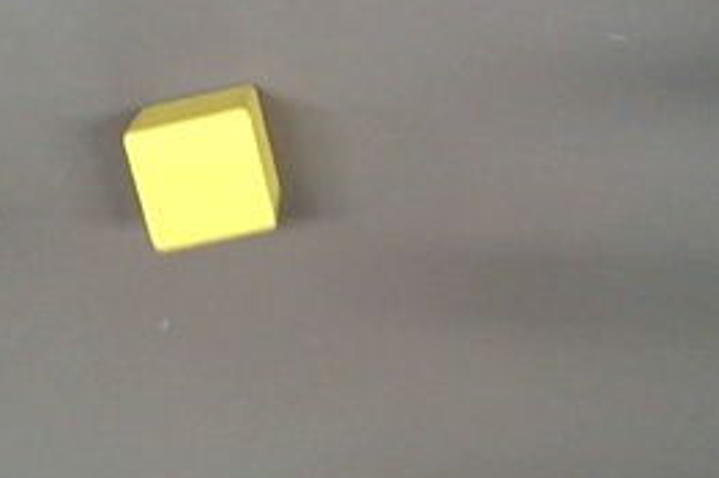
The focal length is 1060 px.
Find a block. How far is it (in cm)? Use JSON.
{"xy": [195, 148], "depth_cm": 40.8}
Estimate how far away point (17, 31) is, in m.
0.445
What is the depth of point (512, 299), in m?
0.471
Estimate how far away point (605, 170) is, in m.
0.455
